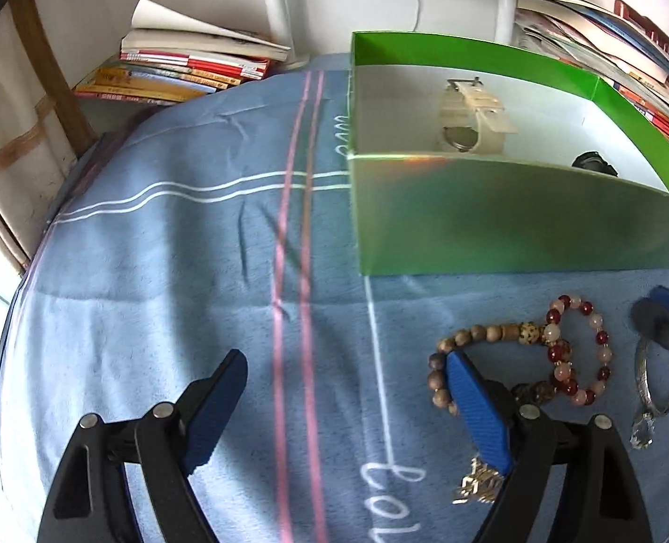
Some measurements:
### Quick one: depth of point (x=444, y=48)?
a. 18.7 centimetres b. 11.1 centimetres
a. 18.7 centimetres

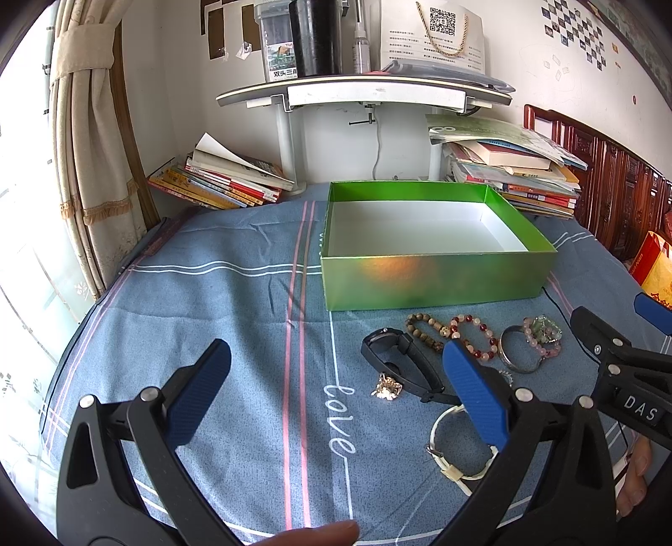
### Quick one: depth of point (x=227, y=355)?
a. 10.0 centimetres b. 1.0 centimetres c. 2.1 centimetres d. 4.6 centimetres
a. 10.0 centimetres

